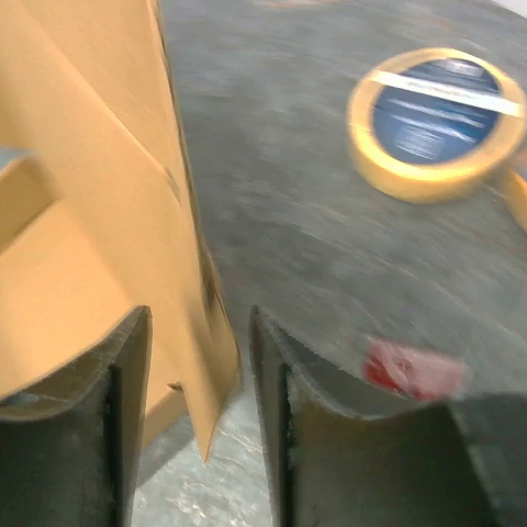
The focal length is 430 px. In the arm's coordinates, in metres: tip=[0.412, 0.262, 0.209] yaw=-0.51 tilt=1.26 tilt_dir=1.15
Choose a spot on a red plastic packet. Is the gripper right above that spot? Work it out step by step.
Red plastic packet: pixel (423, 373)
Going straight down, the gripper lands at: (273, 376)
Gap right in the image: about 0.104 m
Gap up in the image: about -0.003 m
Image right, in the arm's axes = (cos(yaw), sin(yaw)) = (cos(-0.51), sin(-0.51)) = (0.873, -0.488)
Image up, in the arm's axes = (-sin(yaw), cos(yaw)) = (0.488, 0.873)
Move = gap right * image right + gap up * image up = 0.104 * (0.873, -0.488) + (-0.003) * (0.488, 0.873) = (0.089, -0.053) m
Goal = tip + move = (0.412, 0.262) + (0.089, -0.053) = (0.501, 0.209) m
Distance to move = sqrt(0.089^2 + (-0.053)^2) = 0.104 m
Lined up (within 0.02 m)? 0.104 >= 0.02, so no
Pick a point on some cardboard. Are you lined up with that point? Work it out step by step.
Cardboard: pixel (81, 233)
Going straight down, the gripper lands at: (273, 376)
Gap right in the image: about -0.173 m
Gap up in the image: about 0.141 m
Image right, in the arm's axes = (cos(yaw), sin(yaw)) = (cos(-0.51), sin(-0.51)) = (0.873, -0.488)
Image up, in the arm's axes = (-sin(yaw), cos(yaw)) = (0.488, 0.873)
Move = gap right * image right + gap up * image up = -0.173 * (0.873, -0.488) + 0.141 * (0.488, 0.873) = (-0.082, 0.208) m
Goal = tip + move = (0.412, 0.262) + (-0.082, 0.208) = (0.330, 0.470) m
Distance to move = sqrt((-0.082)^2 + 0.208^2) = 0.224 m
Lined up (within 0.02 m)? 0.224 >= 0.02, so no
